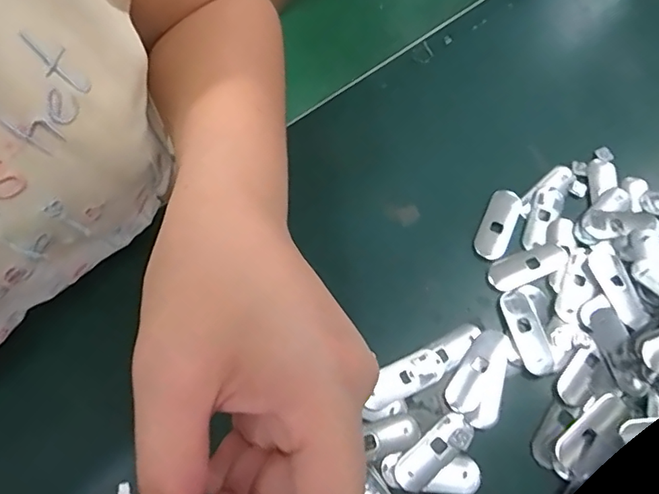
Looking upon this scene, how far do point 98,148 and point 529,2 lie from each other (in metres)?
0.35

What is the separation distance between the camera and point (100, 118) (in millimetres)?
209

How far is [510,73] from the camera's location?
37.9 centimetres

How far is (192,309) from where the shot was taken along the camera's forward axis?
0.447 feet

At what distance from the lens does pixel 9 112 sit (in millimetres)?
179

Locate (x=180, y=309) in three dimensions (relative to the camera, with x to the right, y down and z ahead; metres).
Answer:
(-0.040, 0.017, 0.136)

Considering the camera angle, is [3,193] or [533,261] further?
[533,261]

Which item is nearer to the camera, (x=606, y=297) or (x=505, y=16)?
(x=606, y=297)

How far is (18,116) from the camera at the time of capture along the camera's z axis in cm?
18.1

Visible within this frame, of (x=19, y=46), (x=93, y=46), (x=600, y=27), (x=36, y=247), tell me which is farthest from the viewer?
(x=600, y=27)

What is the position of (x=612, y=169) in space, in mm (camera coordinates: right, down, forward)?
(188, -51, 336)

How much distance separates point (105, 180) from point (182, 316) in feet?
0.38

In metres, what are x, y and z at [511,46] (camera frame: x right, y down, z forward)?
(0.139, -0.153, 0.387)

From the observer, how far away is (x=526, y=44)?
0.39 meters

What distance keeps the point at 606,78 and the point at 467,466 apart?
0.29m

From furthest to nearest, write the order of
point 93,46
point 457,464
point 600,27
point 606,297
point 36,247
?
point 600,27 → point 606,297 → point 457,464 → point 36,247 → point 93,46

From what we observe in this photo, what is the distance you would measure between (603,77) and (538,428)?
0.848 ft

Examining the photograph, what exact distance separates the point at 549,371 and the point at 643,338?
0.05 metres

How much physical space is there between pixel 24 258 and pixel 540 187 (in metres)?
0.30

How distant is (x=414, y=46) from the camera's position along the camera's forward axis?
1.250ft

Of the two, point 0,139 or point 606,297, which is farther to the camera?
point 606,297

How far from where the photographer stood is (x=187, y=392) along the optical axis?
132mm

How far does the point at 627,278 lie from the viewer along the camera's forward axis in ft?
0.98
